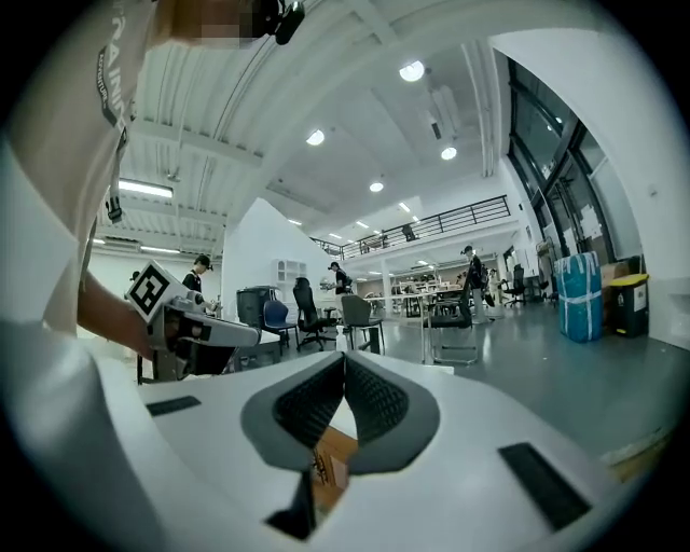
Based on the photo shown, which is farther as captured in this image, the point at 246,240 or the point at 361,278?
the point at 361,278

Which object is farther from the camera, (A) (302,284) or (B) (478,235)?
(B) (478,235)

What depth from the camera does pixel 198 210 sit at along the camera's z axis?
8.344 feet

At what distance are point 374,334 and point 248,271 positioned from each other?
3340 millimetres

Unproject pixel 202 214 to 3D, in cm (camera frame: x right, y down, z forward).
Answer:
(-295.6, -117.2, 260.8)

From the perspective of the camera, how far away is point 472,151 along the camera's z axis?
4.11 metres

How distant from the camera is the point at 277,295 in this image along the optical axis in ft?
9.59

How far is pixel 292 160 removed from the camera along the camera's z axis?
5182 millimetres

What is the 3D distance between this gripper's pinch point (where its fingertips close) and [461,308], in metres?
1.81

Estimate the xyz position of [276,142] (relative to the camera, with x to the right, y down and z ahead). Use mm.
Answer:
(-771, -1441, 1466)

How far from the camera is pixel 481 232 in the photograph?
466.8 cm

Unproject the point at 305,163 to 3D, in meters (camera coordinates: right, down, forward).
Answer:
(-1.508, -4.115, 5.462)

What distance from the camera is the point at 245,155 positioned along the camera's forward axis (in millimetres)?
1590

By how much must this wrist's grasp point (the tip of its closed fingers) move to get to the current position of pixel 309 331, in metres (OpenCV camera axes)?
(-0.553, 0.922, 2.359)

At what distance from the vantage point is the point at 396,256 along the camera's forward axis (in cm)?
663.5

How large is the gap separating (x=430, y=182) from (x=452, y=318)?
256.20 inches

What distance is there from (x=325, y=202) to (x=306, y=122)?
7317mm

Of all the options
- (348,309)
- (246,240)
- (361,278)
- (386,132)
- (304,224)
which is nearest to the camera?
(348,309)

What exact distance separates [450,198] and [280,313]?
7.23 meters

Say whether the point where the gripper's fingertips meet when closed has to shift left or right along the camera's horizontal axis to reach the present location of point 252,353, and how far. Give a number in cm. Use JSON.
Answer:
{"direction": "left", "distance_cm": 73.9}

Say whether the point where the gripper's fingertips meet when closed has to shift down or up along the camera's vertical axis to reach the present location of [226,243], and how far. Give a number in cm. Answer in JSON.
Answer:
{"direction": "up", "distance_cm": 58.3}

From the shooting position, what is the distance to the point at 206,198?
2282 mm

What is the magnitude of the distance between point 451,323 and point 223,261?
11.805 ft

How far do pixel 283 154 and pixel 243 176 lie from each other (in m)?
0.98

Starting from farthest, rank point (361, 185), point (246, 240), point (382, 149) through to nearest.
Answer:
point (361, 185) > point (382, 149) > point (246, 240)

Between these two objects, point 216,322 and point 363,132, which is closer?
point 216,322

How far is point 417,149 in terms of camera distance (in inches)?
193.50
